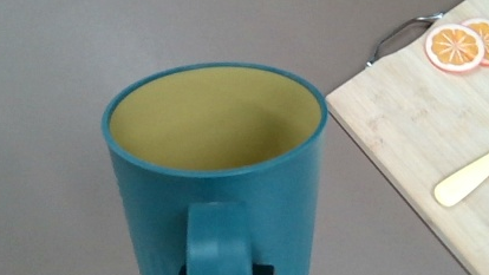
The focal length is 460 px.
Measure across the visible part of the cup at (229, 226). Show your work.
Real size ≈ 7.0 cm
Opposite edges: (134, 252), (316, 204)
Size in pixels = √((316 − 134)² + (252 − 204)²) = 188 px
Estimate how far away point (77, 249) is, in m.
0.415
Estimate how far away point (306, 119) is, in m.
0.178
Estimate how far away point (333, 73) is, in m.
0.484
